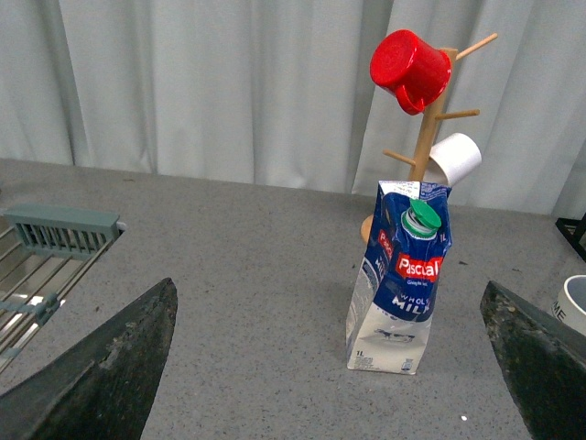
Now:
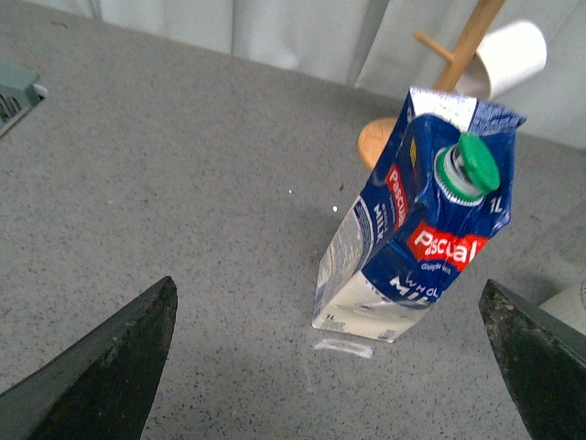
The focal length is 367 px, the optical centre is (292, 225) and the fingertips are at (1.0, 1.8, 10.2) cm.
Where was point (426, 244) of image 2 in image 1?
[405, 266]
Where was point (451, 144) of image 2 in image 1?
[409, 207]
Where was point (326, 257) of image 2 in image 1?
[349, 314]
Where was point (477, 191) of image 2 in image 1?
[428, 229]
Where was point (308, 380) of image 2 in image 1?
[351, 409]
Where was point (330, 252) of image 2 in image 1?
[352, 307]
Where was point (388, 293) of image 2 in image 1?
[393, 311]
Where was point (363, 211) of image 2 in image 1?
[368, 267]
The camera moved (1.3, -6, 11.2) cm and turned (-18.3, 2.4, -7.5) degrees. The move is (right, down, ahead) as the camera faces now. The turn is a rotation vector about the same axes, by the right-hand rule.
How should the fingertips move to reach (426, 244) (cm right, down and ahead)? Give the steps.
Match in image 1: (405, 266)
Lens distortion: small
With the camera's turn undone = (405, 266) rotated by (18.3, -2.4, 7.5) degrees = (391, 162)
Shift in y = 162 - 244 = -82 px
Pixels from centre = 162 - 225 = -63 px
Depth = (focal length * move down - pixels from centre * move ahead) / shift = (367 * (-6) - (-63) * 11.2) / (-82) = (-2202 - (-705.6)) / (-82) = -1496.4 / (-82) = 18.2 cm
Right of the camera = (x - centre x) * depth / focal length = (426 - 292) * 18.2 / 367 = 6.6 cm
Down from the camera = (y - centre y) * depth / focal length = (244 - 225) * 18.2 / 367 = 0.9 cm
From the fingertips = (right, down, depth) - fingertips = (6.6, 0.9, 18.2) - (1.0, 1.8, 10.2) = (5.6, -0.9, 8.0) cm
Would the fingertips close on that exact spot? no
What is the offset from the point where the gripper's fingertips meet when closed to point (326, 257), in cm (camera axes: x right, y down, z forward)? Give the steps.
Match in image 1: (349, 314)
Lens distortion: small
With the camera's turn undone = (349, 314) rotated by (18.3, -2.4, 7.5) degrees = (328, 201)
Shift in y = 201 - 257 = -56 px
Pixels from centre = 201 - 225 = -24 px
Depth = (focal length * move down - pixels from centre * move ahead) / shift = (367 * (-6) - (-24) * 11.2) / (-56) = (-2202 - (-268.8)) / (-56) = -1933.2 / (-56) = 34.5 cm
Right of the camera = (x - centre x) * depth / focal length = (326 - 292) * 34.5 / 367 = 3.2 cm
Down from the camera = (y - centre y) * depth / focal length = (257 - 225) * 34.5 / 367 = 3.0 cm
From the fingertips = (right, down, depth) - fingertips = (3.2, 3.0, 34.5) - (1.0, 1.8, 10.2) = (2.2, 1.2, 24.3) cm
Would the fingertips close on that exact spot? no
